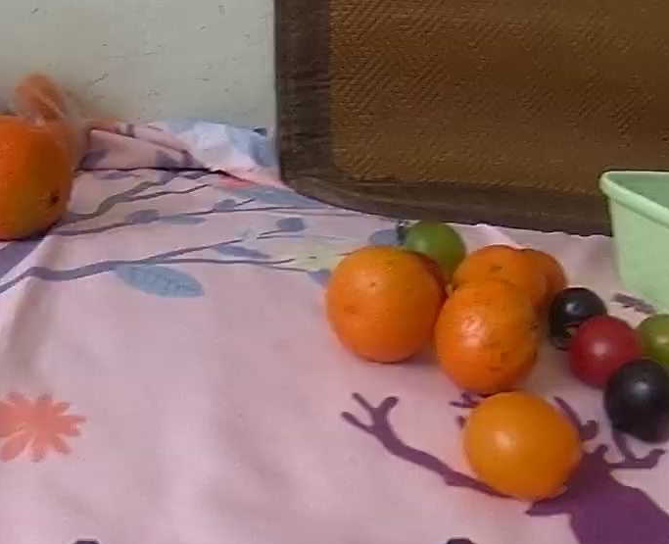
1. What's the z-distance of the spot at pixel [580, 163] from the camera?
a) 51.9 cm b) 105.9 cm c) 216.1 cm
a) 51.9 cm
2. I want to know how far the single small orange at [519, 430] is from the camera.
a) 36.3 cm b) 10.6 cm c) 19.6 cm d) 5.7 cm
c) 19.6 cm
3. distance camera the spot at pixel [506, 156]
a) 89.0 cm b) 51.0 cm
b) 51.0 cm
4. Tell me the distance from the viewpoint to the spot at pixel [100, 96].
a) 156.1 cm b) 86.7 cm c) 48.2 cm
c) 48.2 cm
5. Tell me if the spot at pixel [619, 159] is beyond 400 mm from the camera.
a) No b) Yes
b) Yes
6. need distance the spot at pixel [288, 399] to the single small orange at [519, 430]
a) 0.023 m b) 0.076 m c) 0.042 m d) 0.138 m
b) 0.076 m
